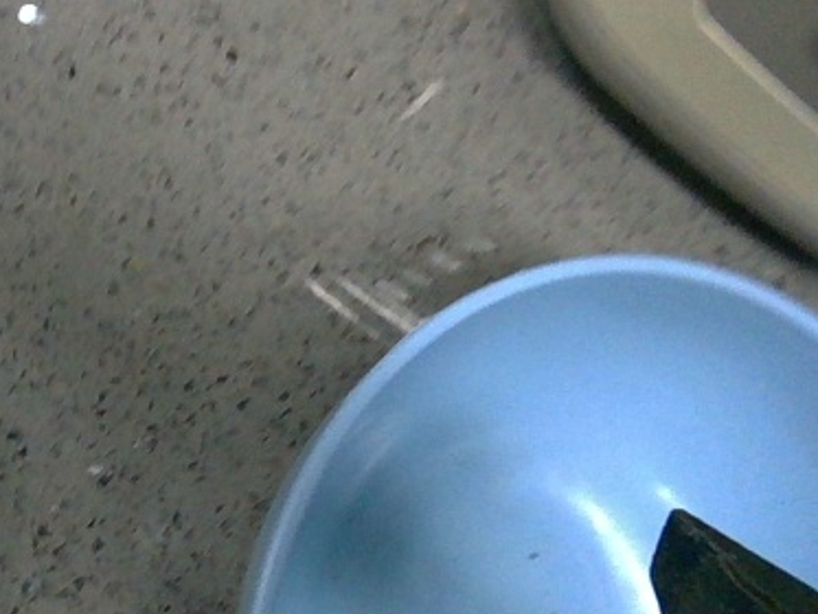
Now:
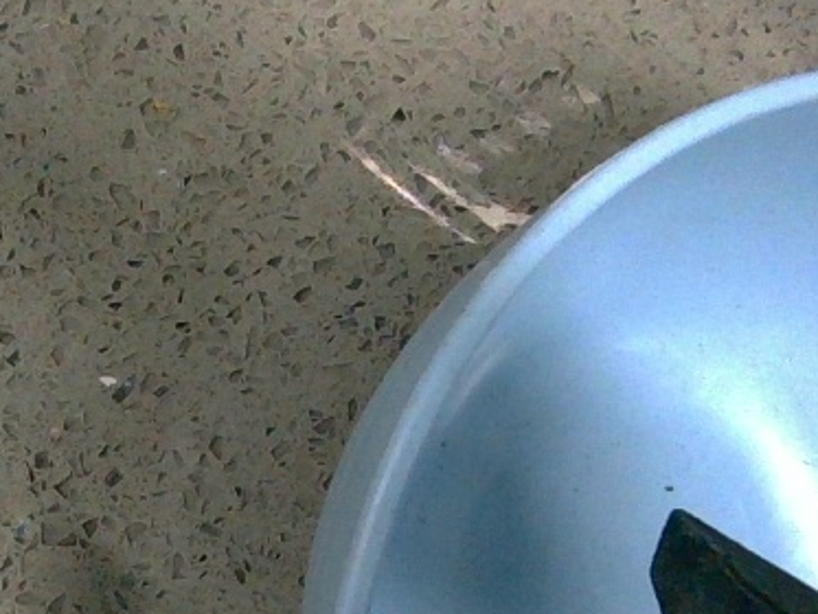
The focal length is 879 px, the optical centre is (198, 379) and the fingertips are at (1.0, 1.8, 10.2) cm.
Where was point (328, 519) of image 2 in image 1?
[253, 566]
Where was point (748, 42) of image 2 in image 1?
[582, 214]
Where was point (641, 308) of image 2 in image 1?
[495, 414]
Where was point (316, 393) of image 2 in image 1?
[255, 479]
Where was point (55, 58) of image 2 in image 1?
[59, 229]
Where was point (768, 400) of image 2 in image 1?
[601, 487]
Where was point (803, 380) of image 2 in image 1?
[624, 473]
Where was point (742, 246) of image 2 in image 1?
[574, 371]
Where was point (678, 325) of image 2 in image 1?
[526, 425]
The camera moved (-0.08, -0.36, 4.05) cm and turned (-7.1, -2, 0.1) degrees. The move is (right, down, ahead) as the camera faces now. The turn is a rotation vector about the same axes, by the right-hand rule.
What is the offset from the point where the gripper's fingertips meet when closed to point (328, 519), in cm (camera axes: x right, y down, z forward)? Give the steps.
Match in image 1: (253, 566)
Lens distortion: small
Without the rotation = (253, 566) rotated by (7.1, 2, -0.1) degrees = (283, 455)
Parallax in y = 455 - 519 = -64 px
Pixels from centre = 455 - 379 = 76 px
Depth = (focal length * move down - pixels from centre * move ahead) / parallax = (879 * (-0.36) - 76 * 4.05) / (-64) = (-316.44 - 307.8) / (-64) = -624.24 / (-64) = 9.8 cm
Right of the camera = (x - centre x) * depth / focal length = (328 - 198) * 9.8 / 879 = 1.4 cm
Down from the camera = (y - centre y) * depth / focal length = (519 - 379) * 9.8 / 879 = 1.6 cm
From the fingertips = (right, down, depth) - fingertips = (1.4, 1.6, 9.8) - (1.0, 1.8, 10.2) = (0.4, -0.2, -0.4) cm
Between the fingers? yes
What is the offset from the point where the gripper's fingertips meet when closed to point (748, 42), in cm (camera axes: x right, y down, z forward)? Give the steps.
Match in image 1: (582, 214)
Lens distortion: small
Without the rotation = (582, 214) rotated by (7.1, 2, -0.1) degrees = (632, 93)
Parallax in x = 632 - 748 = -116 px
Pixels from centre = 632 - 198 = 434 px
Depth = (focal length * move right - pixels from centre * move ahead) / parallax = (879 * (-0.08) - 434 * 4.05) / (-116) = (-70.32 - 1757.7) / (-116) = -1828.02 / (-116) = 15.8 cm
Right of the camera = (x - centre x) * depth / focal length = (748 - 198) * 15.8 / 879 = 9.9 cm
Down from the camera = (y - centre y) * depth / focal length = (42 - 379) * 15.8 / 879 = -6.1 cm
From the fingertips = (right, down, depth) - fingertips = (9.9, -6.1, 15.8) - (1.0, 1.8, 10.2) = (8.9, -7.9, 5.6) cm
Between the fingers? no
